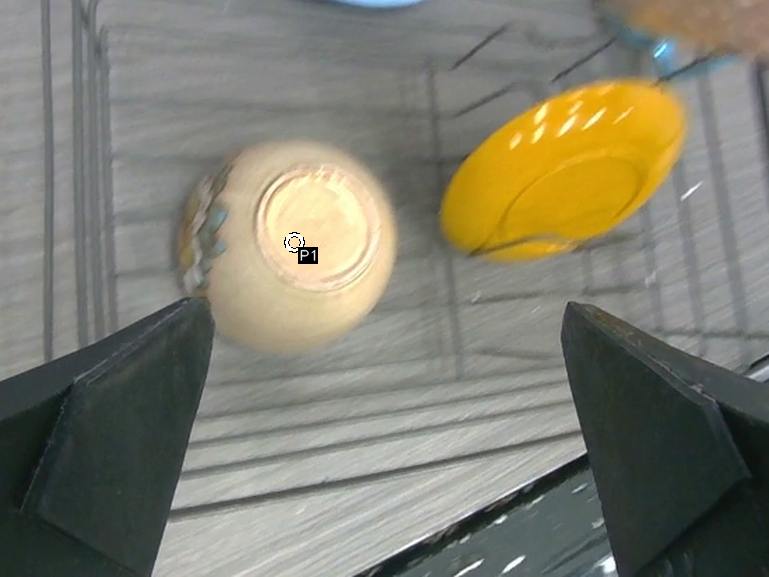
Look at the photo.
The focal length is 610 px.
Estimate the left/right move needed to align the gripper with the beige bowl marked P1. left 4.2 cm
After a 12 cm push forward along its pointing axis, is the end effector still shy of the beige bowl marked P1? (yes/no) no
